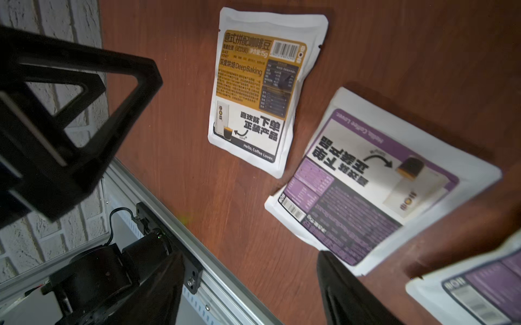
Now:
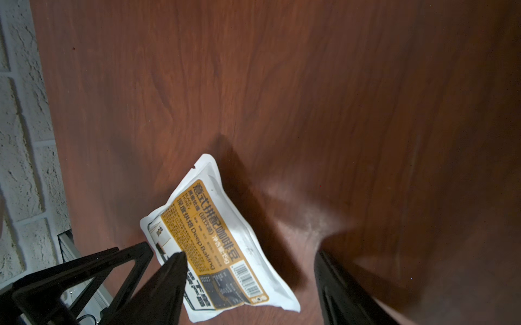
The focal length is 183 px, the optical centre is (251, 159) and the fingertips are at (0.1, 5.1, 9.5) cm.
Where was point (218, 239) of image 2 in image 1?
[253, 48]
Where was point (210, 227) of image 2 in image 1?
[245, 48]
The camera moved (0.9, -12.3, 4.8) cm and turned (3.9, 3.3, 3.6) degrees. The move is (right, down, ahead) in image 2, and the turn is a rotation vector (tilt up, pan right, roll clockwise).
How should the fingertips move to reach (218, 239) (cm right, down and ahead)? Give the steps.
In image 1: (253, 48)
Lens distortion: small, but non-square pixels can throw off triangulation
Depth ≈ 11.3 cm
Right of the camera ≈ -2.0 cm
Down from the camera ≈ 4.6 cm
Offset = (right, down, depth) - fingertips = (-2.0, 4.6, 11.3) - (0.1, 5.1, 9.5) = (-2.1, -0.5, 1.8) cm
Would the fingertips close on that exact spot? no
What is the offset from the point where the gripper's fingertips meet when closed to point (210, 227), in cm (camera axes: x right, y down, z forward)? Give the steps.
In image 1: (245, 48)
Lens distortion: small, but non-square pixels can throw off triangulation
Depth ≈ 11.4 cm
Right of the camera ≈ -2.6 cm
Down from the camera ≈ 4.0 cm
Offset = (right, down, depth) - fingertips = (-2.6, 4.0, 11.4) - (0.1, 5.1, 9.5) = (-2.7, -1.1, 1.9) cm
Would the fingertips close on that exact spot? no
